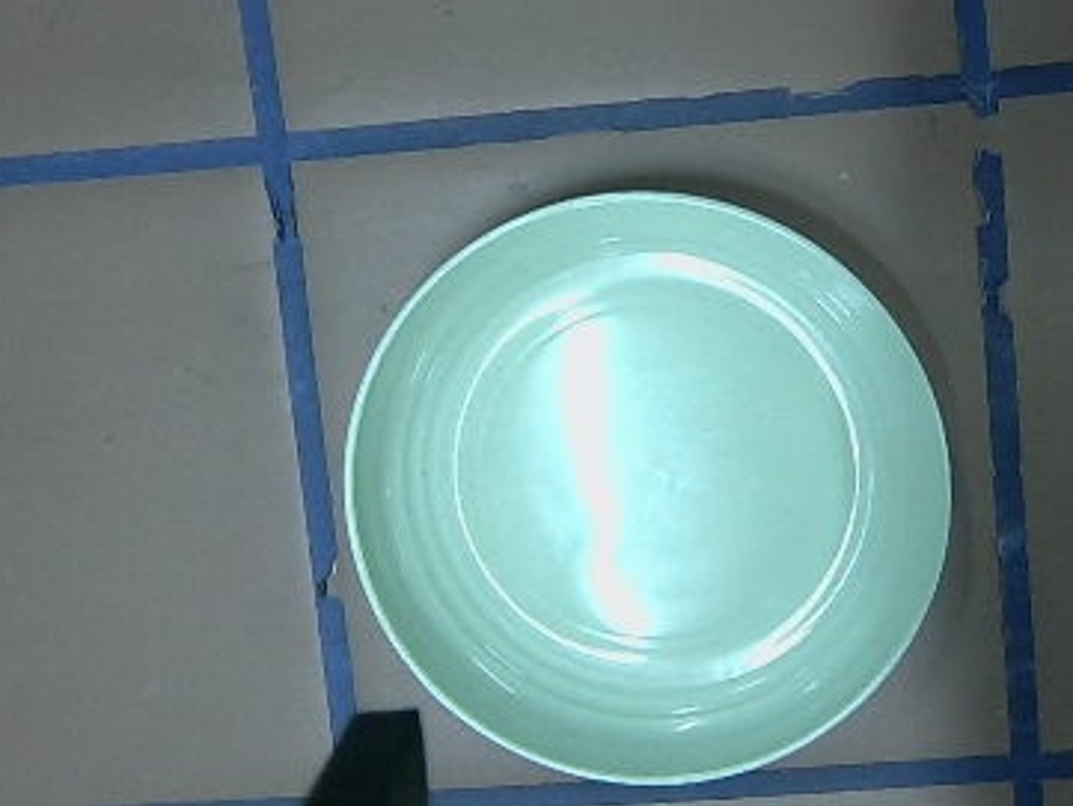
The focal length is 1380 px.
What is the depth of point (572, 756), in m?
0.48
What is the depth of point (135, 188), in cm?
48.1
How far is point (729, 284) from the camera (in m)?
0.47
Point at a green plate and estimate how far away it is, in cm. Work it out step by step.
Pixel: (652, 483)
Endpoints: (346, 489), (949, 489)
Size in pixels = 949 − 346 = 603 px
Actual size ≈ 20.6 cm
Distance from the camera = focal length × actual size ÷ size in pixels = 1380 × 20.6 ÷ 603 = 47.1 cm
